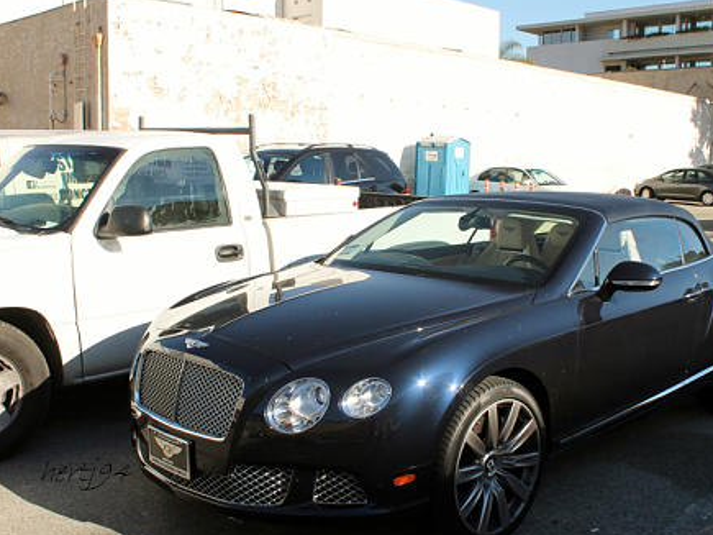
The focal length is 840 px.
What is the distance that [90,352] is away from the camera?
5.01m

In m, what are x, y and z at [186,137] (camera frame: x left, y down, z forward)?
(1.14, -0.87, 5.67)

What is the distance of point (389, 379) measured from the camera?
11.0 feet

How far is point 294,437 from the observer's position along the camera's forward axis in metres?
3.29

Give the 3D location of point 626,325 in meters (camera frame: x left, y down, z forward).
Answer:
(-1.44, 0.31, 4.42)

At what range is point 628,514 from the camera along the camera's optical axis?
13.2ft

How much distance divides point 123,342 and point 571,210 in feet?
9.04

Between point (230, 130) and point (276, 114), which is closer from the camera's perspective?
point (230, 130)

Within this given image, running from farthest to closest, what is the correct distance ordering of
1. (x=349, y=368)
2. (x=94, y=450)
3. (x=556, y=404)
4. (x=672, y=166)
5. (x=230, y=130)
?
(x=672, y=166)
(x=230, y=130)
(x=94, y=450)
(x=556, y=404)
(x=349, y=368)

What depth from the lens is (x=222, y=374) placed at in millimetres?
3522

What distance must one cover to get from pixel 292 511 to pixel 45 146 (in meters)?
3.67

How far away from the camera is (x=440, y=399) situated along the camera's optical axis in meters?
3.39

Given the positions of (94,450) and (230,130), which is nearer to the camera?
(94,450)

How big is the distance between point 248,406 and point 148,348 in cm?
83

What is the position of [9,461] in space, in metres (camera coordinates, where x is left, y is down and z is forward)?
(1.92, 1.08, 4.75)

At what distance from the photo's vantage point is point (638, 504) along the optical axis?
13.6 feet

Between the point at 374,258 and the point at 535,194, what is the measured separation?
1.10 meters

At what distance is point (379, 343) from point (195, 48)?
15.8 m

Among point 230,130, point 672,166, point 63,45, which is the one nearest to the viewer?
point 230,130

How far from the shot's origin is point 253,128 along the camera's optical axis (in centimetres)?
658

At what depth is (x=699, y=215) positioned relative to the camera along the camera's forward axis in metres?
26.4

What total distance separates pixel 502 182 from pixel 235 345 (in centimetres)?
2059

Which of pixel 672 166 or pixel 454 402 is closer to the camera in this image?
pixel 454 402
